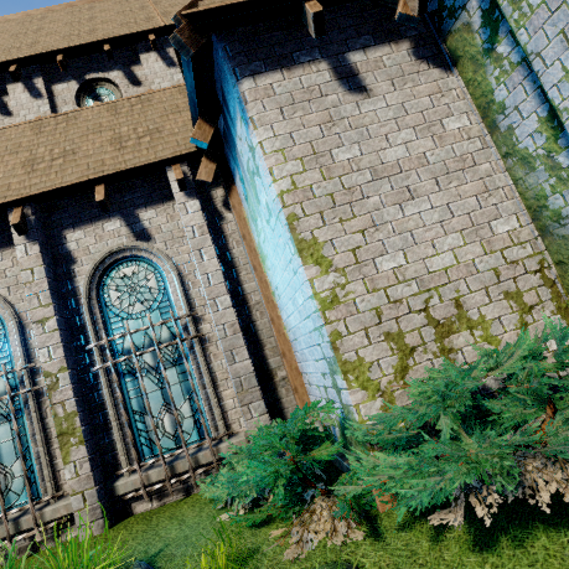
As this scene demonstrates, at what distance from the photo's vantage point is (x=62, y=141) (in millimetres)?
8478

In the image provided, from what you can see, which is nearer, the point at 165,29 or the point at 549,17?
the point at 549,17

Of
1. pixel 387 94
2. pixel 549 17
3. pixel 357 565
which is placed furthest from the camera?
pixel 387 94

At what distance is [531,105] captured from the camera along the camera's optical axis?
474cm

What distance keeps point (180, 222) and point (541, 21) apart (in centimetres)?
607

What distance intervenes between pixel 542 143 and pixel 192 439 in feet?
22.2

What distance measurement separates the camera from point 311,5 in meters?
4.86

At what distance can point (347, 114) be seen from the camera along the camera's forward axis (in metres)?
5.29

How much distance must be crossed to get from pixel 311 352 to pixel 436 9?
5.07 m

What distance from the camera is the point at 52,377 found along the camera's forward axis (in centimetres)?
649

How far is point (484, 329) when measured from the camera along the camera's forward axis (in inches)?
192

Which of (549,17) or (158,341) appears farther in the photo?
(158,341)

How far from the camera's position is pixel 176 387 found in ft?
23.6

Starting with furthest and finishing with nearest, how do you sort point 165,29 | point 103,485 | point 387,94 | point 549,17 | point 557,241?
point 165,29 > point 103,485 > point 387,94 > point 557,241 > point 549,17

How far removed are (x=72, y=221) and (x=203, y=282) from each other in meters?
2.96

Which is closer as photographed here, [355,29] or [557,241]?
[557,241]

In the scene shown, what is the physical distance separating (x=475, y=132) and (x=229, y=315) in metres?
4.68

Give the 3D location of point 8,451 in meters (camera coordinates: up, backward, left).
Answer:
(-2.91, -6.62, 4.81)

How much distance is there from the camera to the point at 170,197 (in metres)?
7.87

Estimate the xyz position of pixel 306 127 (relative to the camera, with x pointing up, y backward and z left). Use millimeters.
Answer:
(2050, -5173, -278)

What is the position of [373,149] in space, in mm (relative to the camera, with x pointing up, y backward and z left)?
(1757, -5226, -1145)

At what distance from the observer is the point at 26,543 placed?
6.31 m

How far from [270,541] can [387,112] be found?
5.48 metres
